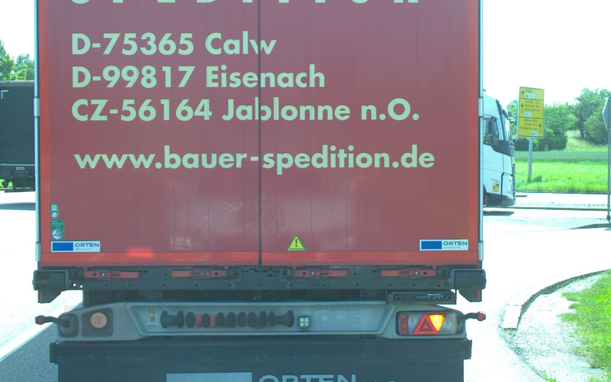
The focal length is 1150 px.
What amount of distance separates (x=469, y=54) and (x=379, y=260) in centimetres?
126

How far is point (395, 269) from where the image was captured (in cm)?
646

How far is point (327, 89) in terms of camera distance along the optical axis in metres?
6.70

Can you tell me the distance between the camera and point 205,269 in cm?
650

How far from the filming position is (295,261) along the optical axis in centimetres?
646

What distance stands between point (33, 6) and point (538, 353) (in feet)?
17.7

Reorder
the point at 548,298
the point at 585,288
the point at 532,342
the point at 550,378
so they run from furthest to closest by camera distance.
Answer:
the point at 585,288 → the point at 548,298 → the point at 532,342 → the point at 550,378

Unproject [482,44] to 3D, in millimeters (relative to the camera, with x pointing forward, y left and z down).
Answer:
(6467, -995, -818)

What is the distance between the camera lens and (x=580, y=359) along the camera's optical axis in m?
9.65

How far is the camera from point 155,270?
652 cm

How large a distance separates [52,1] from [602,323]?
7138 mm

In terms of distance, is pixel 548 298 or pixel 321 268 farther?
pixel 548 298

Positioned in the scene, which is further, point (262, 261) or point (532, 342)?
point (532, 342)

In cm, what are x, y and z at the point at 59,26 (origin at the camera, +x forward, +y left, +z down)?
(652, 140, -93)

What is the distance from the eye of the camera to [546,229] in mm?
26515

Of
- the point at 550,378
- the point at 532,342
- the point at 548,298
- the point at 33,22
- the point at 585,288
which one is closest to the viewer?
the point at 33,22

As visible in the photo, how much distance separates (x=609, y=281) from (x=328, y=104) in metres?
10.3

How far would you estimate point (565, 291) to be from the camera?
1422cm

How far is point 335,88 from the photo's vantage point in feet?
21.8

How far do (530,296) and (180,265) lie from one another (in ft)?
24.9

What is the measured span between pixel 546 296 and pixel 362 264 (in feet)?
22.8

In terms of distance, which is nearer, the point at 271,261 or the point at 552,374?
the point at 271,261

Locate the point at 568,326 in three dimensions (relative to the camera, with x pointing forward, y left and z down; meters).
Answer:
(11.38, -2.61, 1.33)
